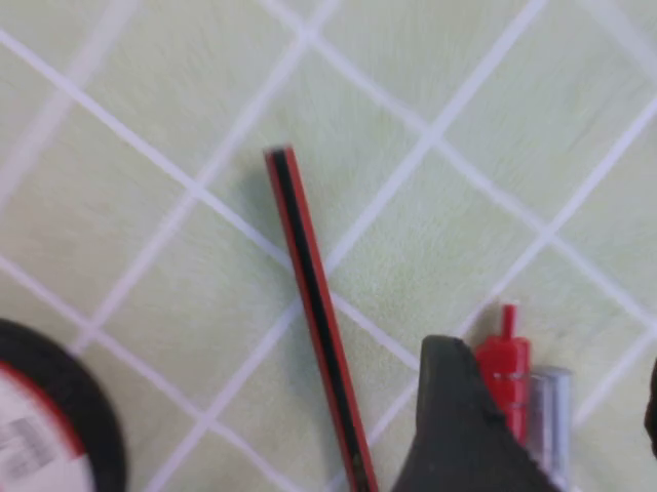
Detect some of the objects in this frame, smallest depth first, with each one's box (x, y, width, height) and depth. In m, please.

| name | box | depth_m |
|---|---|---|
| red and black strip | [266, 148, 112, 344] | 0.152 |
| black round container | [0, 319, 127, 173] | 0.154 |
| red plastic tube | [475, 304, 56, 141] | 0.158 |
| silver metal cylinder | [527, 366, 45, 126] | 0.165 |

